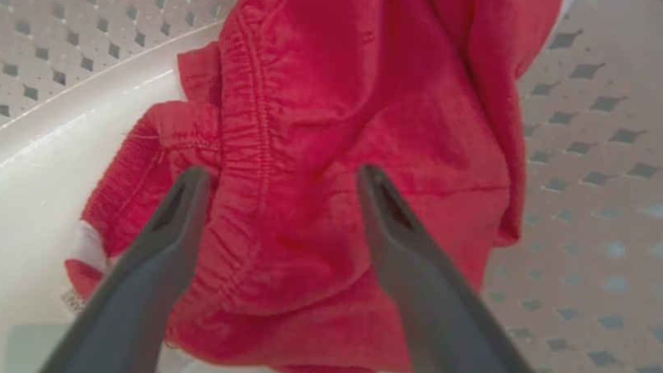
The clothing at (361, 56) lies at roughly 12.0cm from the camera.
Measured from the camera, the spot at (93, 181) is 17.8cm away.
The camera sees the spot at (550, 157) at a depth of 14.8cm.
Measured from the camera, the spot at (319, 85) is 12.8cm away.
